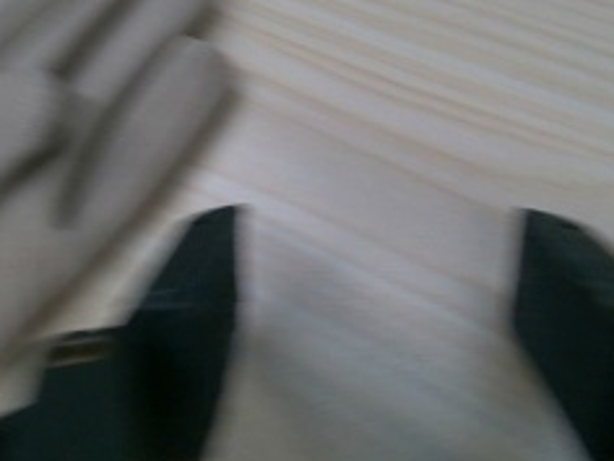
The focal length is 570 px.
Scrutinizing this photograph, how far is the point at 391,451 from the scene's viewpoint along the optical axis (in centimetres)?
10.5

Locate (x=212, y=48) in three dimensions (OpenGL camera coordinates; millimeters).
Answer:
(-26, 49, -151)

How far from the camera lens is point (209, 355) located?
0.07 meters

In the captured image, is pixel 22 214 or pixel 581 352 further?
pixel 22 214

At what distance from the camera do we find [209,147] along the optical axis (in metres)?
0.14

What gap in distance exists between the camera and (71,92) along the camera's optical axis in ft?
0.47

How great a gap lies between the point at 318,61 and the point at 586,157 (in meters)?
0.07

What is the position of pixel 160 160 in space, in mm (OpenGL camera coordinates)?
(-35, 17, -136)

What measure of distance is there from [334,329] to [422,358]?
0.060 feet

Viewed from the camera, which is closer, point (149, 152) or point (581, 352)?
point (581, 352)

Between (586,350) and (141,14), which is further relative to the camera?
(141,14)

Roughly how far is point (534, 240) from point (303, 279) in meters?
0.05

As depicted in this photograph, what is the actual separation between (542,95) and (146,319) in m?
0.12

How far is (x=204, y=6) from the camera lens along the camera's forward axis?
0.523 ft

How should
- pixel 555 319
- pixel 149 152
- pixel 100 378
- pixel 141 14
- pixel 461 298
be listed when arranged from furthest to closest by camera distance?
pixel 141 14, pixel 149 152, pixel 461 298, pixel 555 319, pixel 100 378

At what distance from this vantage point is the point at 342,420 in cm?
10.8

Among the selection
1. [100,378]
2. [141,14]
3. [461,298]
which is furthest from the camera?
[141,14]

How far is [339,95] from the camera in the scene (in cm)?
14.2

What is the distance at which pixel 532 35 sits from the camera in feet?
0.48

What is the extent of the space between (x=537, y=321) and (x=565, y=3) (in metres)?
0.11

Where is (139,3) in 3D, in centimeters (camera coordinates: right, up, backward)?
(-4.8, 6.5, -15.9)

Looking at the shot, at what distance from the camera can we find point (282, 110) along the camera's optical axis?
0.463 ft
